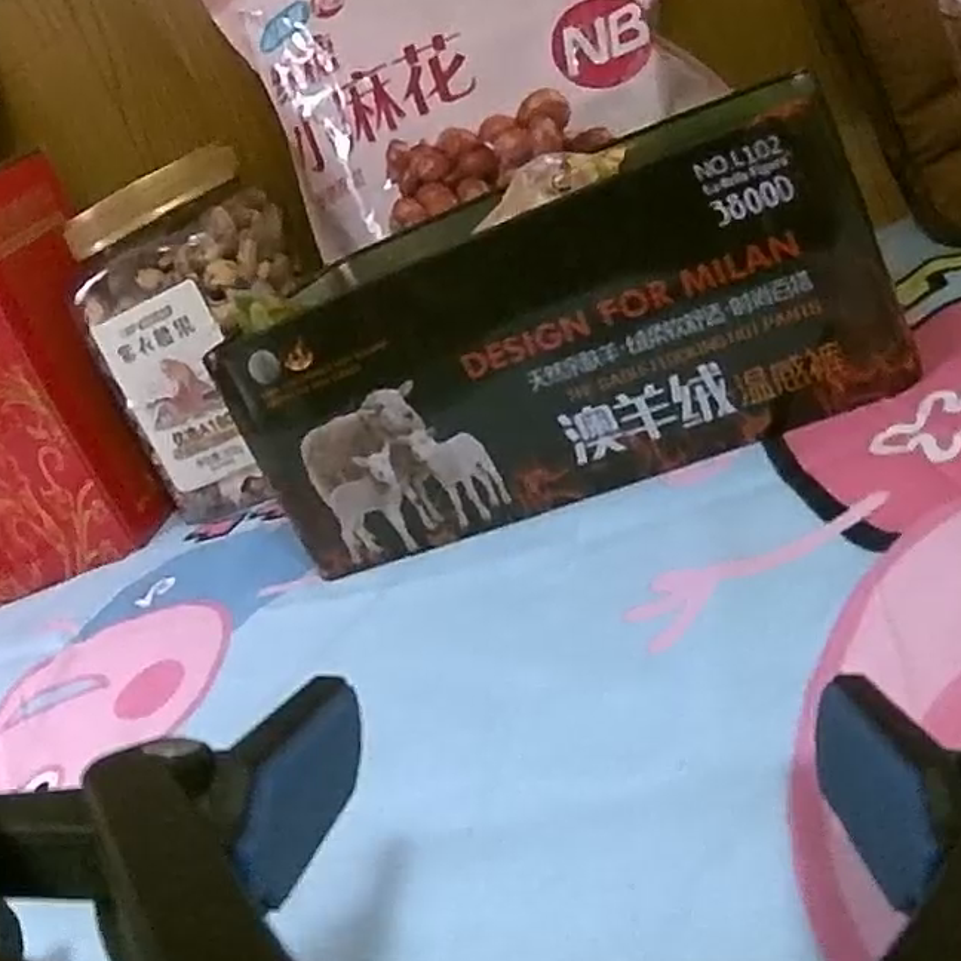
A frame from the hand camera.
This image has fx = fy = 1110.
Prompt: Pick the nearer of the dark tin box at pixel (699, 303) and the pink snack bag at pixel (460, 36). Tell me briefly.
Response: The dark tin box is closest.

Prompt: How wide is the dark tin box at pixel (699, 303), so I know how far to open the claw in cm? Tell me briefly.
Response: 8.2 cm, roughly.

